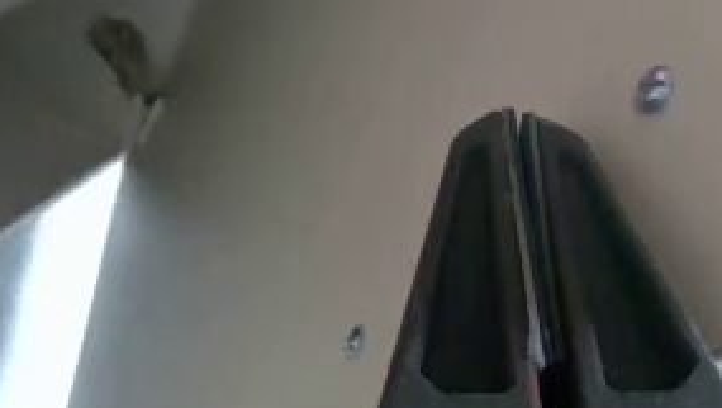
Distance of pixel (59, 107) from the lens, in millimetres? It's 654 millimetres away.
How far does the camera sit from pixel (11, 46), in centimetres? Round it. That's 64 centimetres.
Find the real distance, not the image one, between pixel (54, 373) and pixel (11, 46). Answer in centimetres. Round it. 26 centimetres
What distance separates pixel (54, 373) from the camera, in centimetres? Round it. Close to 69 centimetres.
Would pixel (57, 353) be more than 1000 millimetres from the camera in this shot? Nope.
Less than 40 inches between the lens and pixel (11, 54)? Yep.
